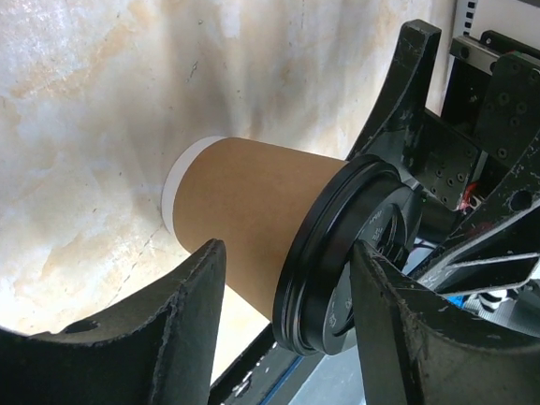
Does the camera see the spot at pixel (x=230, y=38) at a greater distance than the spot at pixel (x=50, y=209)? Yes.
For this photo, is the spot at pixel (x=463, y=200) or the spot at pixel (x=109, y=273) closer to the camera? The spot at pixel (x=109, y=273).
Calculate the distance from the spot at pixel (x=50, y=209) to the spot at pixel (x=463, y=200). Round it. Spell it out. Twenty-one centimetres.
Which is at less depth: the spot at pixel (x=36, y=296) or the spot at pixel (x=374, y=322)? The spot at pixel (x=374, y=322).
Distance of the spot at pixel (x=307, y=377) from the lens? Round it. Spell it out. Forty-six centimetres.
Kindly provide the distance between the spot at pixel (x=374, y=322) and the spot at pixel (x=36, y=296). Round it. Spell it out. Fourteen centimetres.
If you measured straight from the spot at pixel (x=307, y=377) to the spot at pixel (x=230, y=38) with a ruler, what would you get? Round it. Spell it out. Thirty-nine centimetres.
